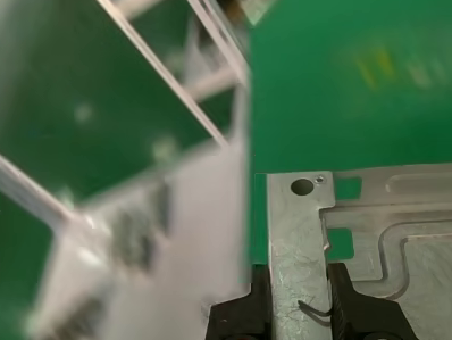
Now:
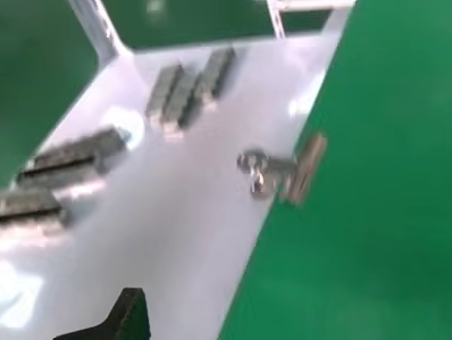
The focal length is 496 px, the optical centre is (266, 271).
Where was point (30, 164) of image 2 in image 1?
out of view
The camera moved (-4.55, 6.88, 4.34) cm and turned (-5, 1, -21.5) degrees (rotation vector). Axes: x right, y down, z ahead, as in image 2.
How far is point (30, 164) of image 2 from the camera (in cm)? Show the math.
Match in image 1: out of view, so can't triangulate
Depth by eye: about 65.7 cm
